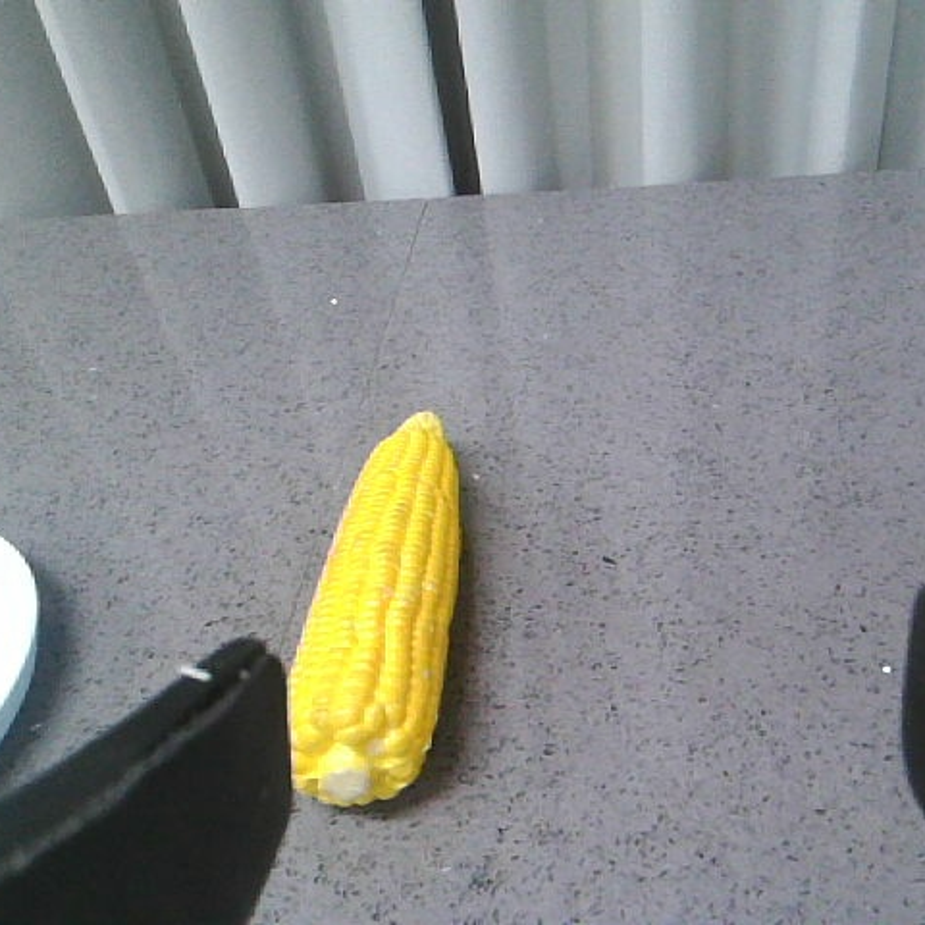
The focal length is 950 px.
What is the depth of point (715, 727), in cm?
31.8
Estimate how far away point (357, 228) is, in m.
0.633
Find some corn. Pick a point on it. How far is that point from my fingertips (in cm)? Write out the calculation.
Where the fingertips would meet: at (607, 700), depth ≈ 11.7 cm
Corn: at (382, 607), depth ≈ 30.3 cm
Forward = object depth − fingertip depth = 30.3 − 11.7 = 18.6 cm
Right of the fingertips ≈ -6.7 cm
Down from the fingertips ≈ 2.2 cm
Total distance = √(forward² + right² + down²) = √(18.6² + (-6.7)² + 2.2²) = 19.9 cm
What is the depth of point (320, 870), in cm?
28.9
